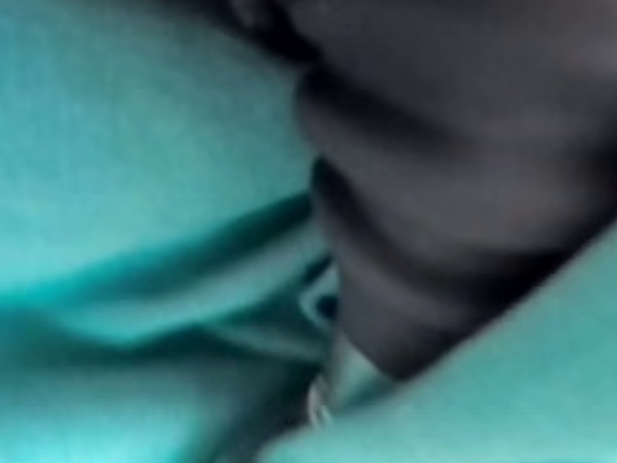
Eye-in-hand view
How far does the spot at pixel (5, 134) lie from the point of view of this shot in mm?
approximately 74 millimeters
How far does the spot at pixel (152, 152) lie from the point of view of this shot in mm?
approximately 74 millimeters
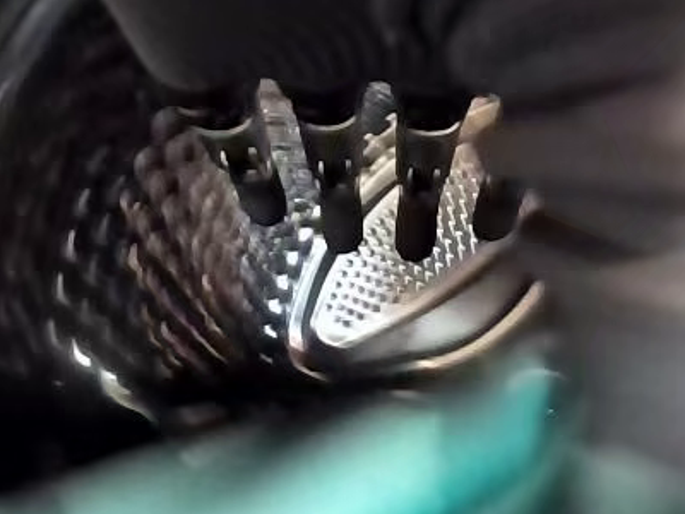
How far does the spot at pixel (96, 309) lie from the point of view of this shot in mm?
approximately 96 millimeters
How far does the spot at pixel (178, 16) lie from the point of view of this shot in mm?
approximately 66 millimeters
